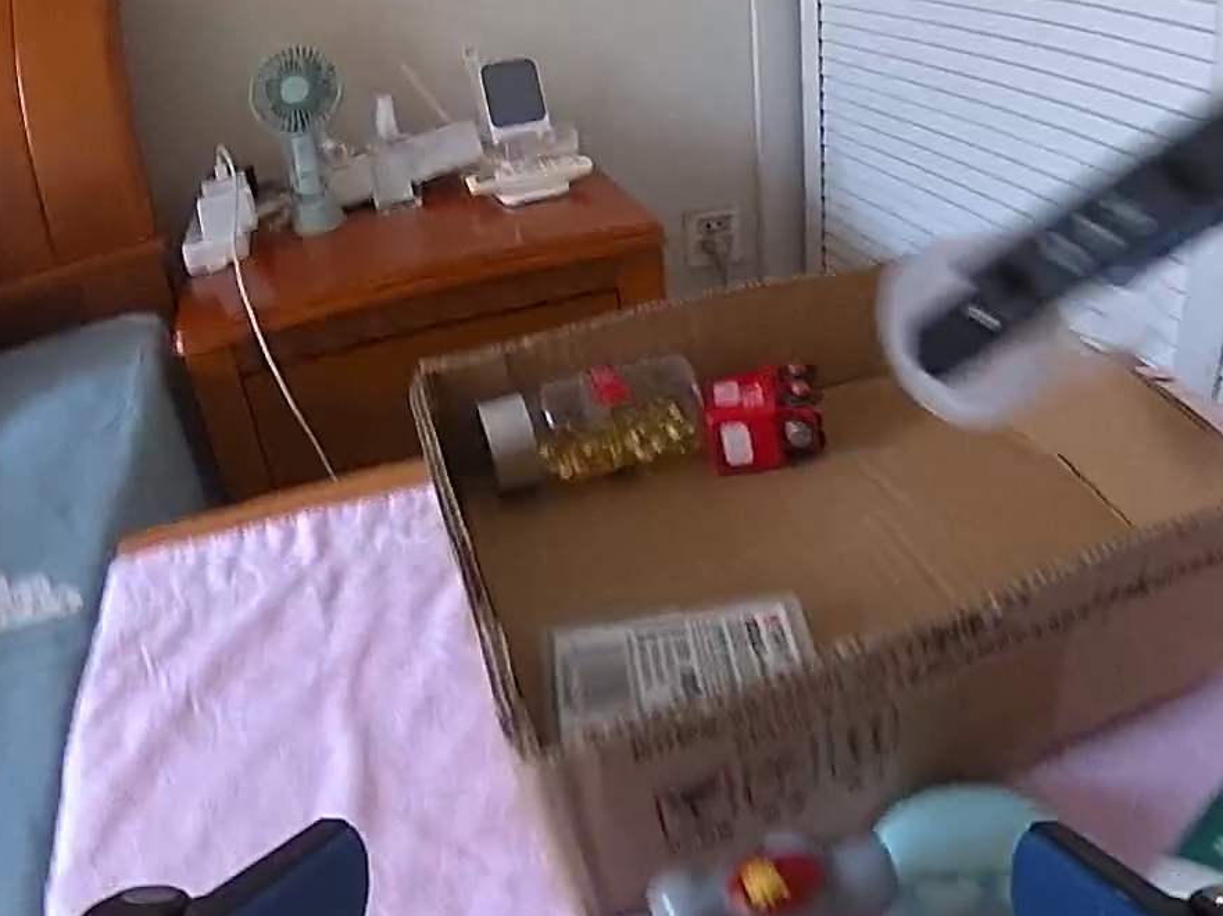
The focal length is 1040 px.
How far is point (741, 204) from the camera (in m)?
1.377
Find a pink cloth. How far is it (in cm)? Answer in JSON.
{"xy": [282, 672], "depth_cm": 37.2}
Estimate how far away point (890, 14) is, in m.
1.024
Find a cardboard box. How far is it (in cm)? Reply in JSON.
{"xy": [961, 628], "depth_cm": 25.7}
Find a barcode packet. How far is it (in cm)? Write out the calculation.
Location: (636, 665)
Endpoints: (555, 683), (804, 621)
Size in pixels = sqrt((804 - 555)^2 + (683 - 621)^2) = 257 px
Actual size ≈ 8.3 cm
Depth = focal length * actual size / size in pixels = 1040 * 8.3 / 257 = 33.6 cm
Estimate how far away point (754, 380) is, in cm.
44.2
